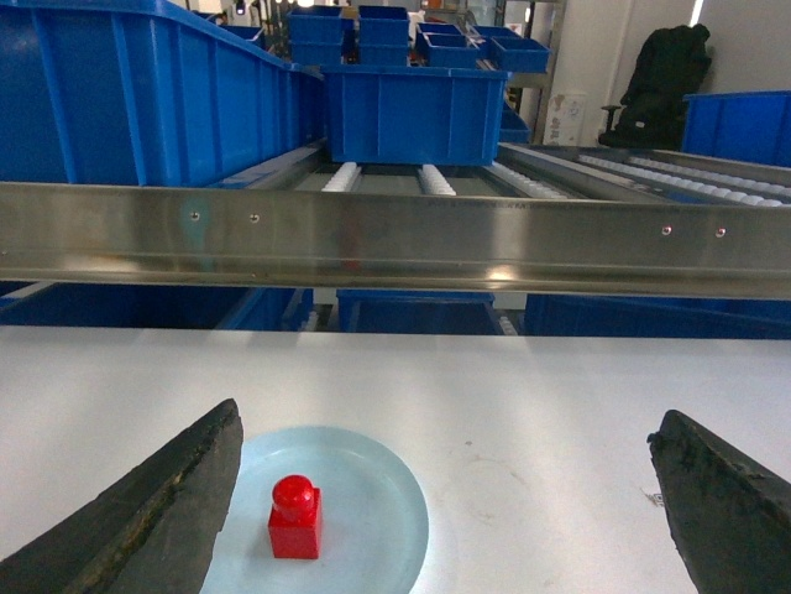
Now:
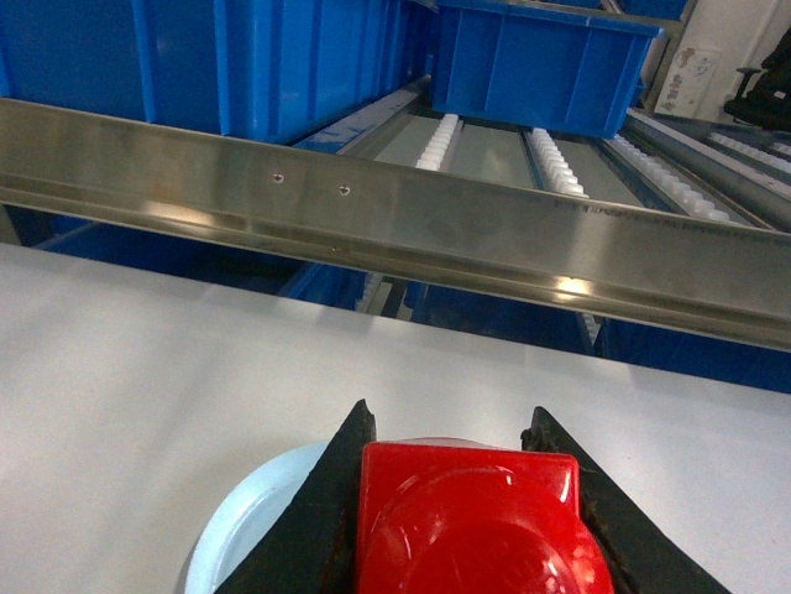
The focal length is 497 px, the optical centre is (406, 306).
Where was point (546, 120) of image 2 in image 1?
[433, 157]
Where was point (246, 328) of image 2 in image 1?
[183, 359]
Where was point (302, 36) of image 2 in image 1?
[201, 101]
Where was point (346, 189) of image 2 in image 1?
[256, 217]
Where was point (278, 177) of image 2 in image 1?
[195, 215]
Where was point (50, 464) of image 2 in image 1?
[4, 497]
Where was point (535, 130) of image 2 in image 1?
[425, 166]
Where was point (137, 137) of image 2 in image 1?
[61, 198]
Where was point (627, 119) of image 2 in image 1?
[503, 150]
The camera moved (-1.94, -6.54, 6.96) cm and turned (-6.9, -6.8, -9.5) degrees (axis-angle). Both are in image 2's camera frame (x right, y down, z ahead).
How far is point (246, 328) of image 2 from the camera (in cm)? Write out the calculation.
Same point in image 1: (183, 359)
Lens distortion: small
Corrected for the turn = (183, 359) rotated by (6.9, 6.8, 9.5) degrees = (250, 267)
Parallax in y = 267 - 328 = -61 px
Pixels from centre = 267 - 306 = -39 px
Depth = (focal length * move down - pixels from centre * move ahead) / parallax = (497 * (-6.54) - (-39) * 6.96) / (-61) = (-3250.38 - (-271.44)) / (-61) = -2978.94 / (-61) = 48.8 cm
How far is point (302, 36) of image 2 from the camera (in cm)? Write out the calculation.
Same point in image 1: (201, 101)
Lens distortion: small
Corrected for the turn = (201, 101) rotated by (6.9, 6.8, 9.5) degrees = (298, 9)
Parallax in y = 9 - 36 = -27 px
Pixels from centre = 9 - 306 = -297 px
Depth = (focal length * move down - pixels from centre * move ahead) / parallax = (497 * (-6.54) - (-297) * 6.96) / (-27) = (-3250.38 - (-2067.12)) / (-27) = -1183.26 / (-27) = 43.8 cm
